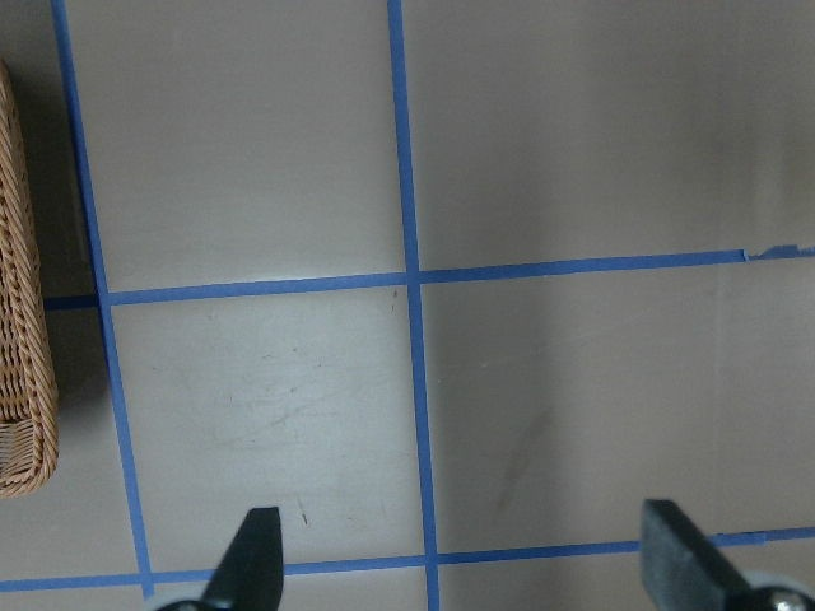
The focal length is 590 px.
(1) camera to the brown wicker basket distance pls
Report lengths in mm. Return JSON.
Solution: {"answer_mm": 425}
